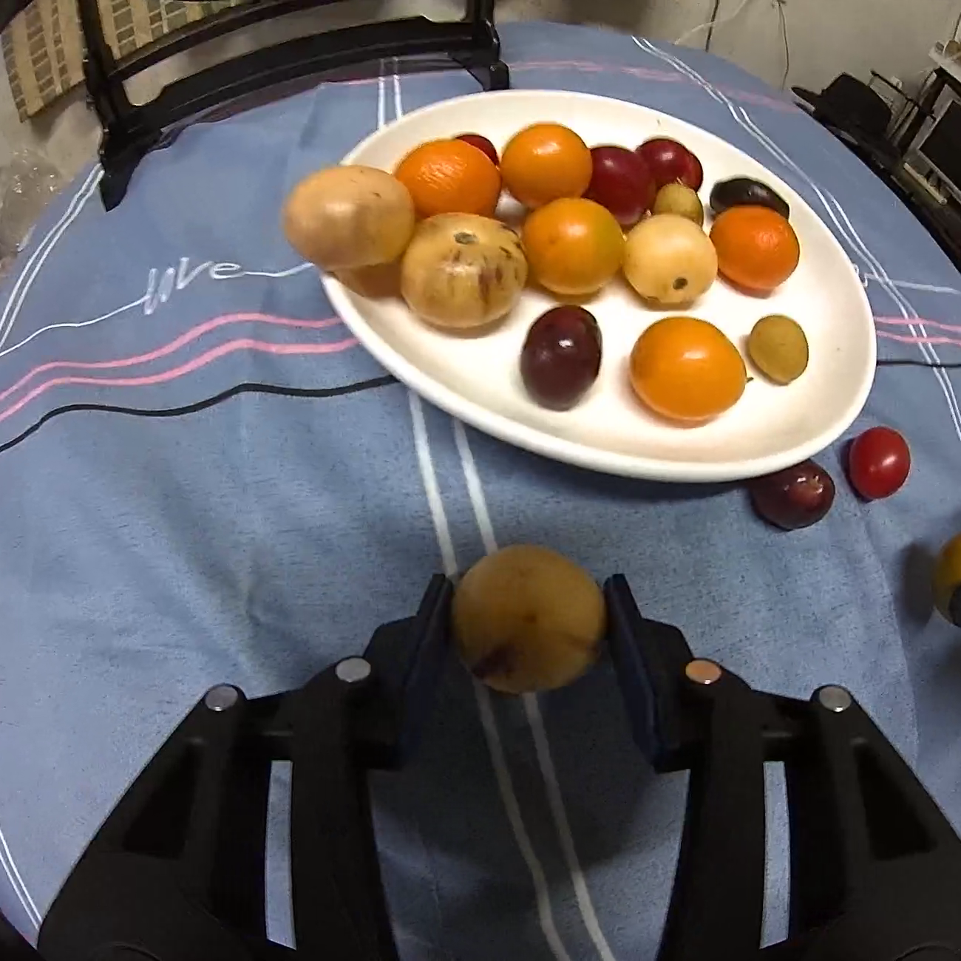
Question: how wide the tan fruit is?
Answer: 3.8 centimetres

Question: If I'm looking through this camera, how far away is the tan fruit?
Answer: 10.1 centimetres

